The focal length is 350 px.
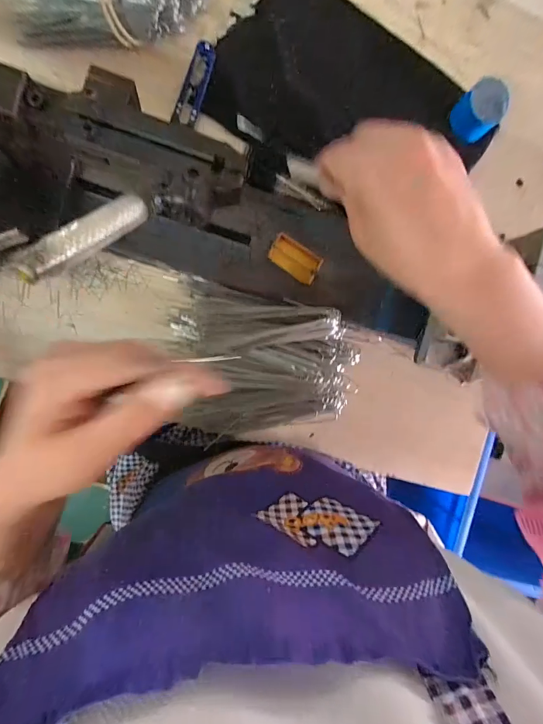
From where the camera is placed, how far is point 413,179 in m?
0.19

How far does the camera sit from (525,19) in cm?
45.1

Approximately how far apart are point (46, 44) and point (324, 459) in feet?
1.71

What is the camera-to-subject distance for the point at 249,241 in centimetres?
36.0

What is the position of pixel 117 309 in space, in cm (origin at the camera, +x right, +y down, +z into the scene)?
(-17.0, -5.7, 38.3)

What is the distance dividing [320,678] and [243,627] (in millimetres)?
38

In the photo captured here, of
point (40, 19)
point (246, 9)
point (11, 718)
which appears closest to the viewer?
point (11, 718)

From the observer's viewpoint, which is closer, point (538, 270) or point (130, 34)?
point (538, 270)

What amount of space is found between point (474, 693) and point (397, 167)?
0.822ft

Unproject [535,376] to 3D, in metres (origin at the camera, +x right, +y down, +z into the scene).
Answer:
(0.158, 0.009, 0.213)

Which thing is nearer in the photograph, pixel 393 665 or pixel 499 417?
pixel 393 665

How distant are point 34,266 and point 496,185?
0.51 m

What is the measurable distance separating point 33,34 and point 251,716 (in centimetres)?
55.7

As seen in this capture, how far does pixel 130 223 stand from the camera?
0.22 m

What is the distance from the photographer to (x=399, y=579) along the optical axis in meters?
0.19

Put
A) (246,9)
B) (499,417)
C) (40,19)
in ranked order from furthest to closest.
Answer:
1. (246,9)
2. (40,19)
3. (499,417)

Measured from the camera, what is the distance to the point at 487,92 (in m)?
0.39

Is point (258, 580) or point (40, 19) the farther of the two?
point (40, 19)

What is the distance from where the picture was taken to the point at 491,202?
0.45 m

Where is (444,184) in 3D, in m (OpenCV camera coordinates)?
(0.092, -0.095, 0.190)

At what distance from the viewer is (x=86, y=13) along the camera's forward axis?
1.162 ft

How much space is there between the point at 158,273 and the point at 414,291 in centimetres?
27.3

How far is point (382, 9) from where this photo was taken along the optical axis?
420mm
